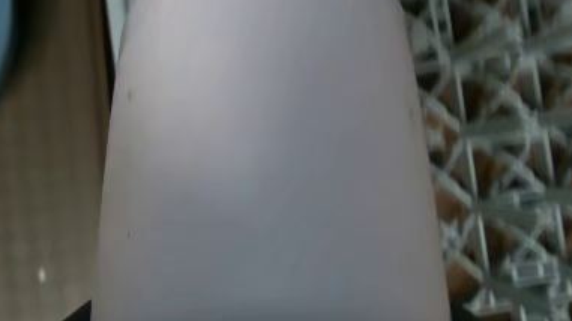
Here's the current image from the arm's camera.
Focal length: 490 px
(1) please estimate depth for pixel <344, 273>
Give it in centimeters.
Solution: 6.8 centimeters
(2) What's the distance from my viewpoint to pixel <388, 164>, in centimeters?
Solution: 8.0 centimeters
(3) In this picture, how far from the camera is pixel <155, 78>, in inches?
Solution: 3.3 inches
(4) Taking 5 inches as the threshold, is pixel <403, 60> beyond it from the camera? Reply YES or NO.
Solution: NO
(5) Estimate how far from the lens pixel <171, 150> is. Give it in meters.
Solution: 0.076 meters
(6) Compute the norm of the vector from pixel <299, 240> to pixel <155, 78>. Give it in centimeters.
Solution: 3.9 centimeters
